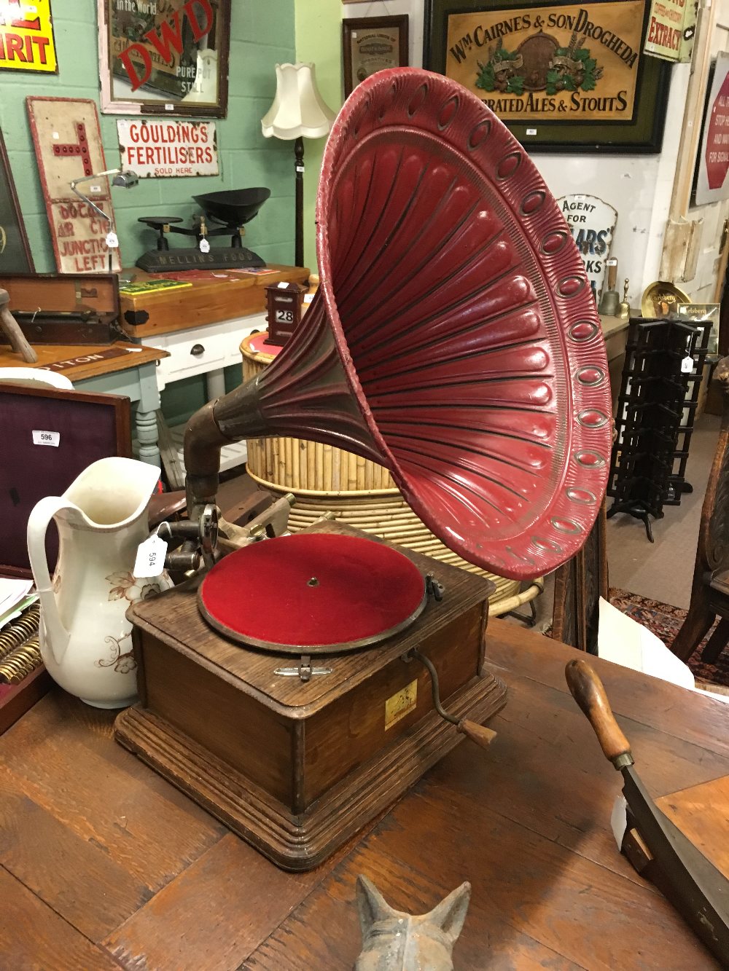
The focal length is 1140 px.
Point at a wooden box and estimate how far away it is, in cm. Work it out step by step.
Position in the image: (299, 725)
Edge pixels: (122, 742), (504, 687)
Apparent size = sqrt((504 - 122)^2 + (742 - 687)^2) = 386 px
Actual size ≈ 42.6 cm
Depth = focal length * actual size / apparent size = 1140 * 42.6 / 386 = 125.8 cm
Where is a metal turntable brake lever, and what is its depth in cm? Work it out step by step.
Position in the image: (302, 670)
Edge pixels: (273, 672), (331, 668)
Apparent size = sqrt((331 - 273)^2 + (672 - 668)^2) = 58 px
Actual size ≈ 6.0 cm
Depth = focal length * actual size / apparent size = 1140 * 6.0 / 58 = 117.9 cm
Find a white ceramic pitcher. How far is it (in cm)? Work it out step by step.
Position in the image: (95, 579)
Edge pixels: (87, 703), (102, 458)
Apparent size = sqrt((102 - 87)^2 + (703 - 458)^2) = 245 px
Actual size ≈ 28.9 cm
Depth = focal length * actual size / apparent size = 1140 * 28.9 / 245 = 134.5 cm
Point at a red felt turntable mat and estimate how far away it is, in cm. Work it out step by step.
Position in the image: (313, 594)
Edge pixels: (198, 597), (424, 589)
Apparent size = sqrt((424 - 198)^2 + (597 - 589)^2) = 226 px
Actual size ≈ 26.2 cm
Depth = focal length * actual size / apparent size = 1140 * 26.2 / 226 = 132.2 cm
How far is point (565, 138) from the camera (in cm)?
344.4
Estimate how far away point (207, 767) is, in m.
1.28
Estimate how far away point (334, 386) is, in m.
1.18
